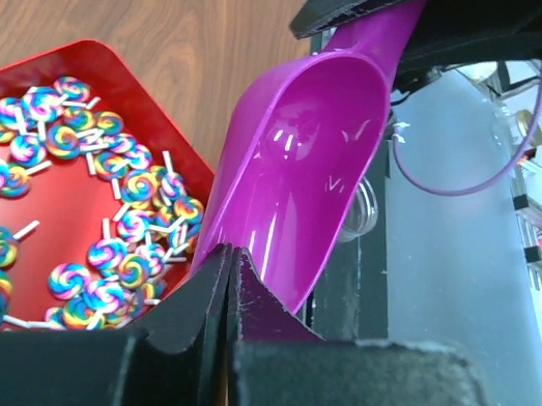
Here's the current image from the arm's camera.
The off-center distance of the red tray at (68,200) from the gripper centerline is 13.2 centimetres to the left.
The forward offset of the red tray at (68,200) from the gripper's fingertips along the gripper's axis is 11.7 centimetres.
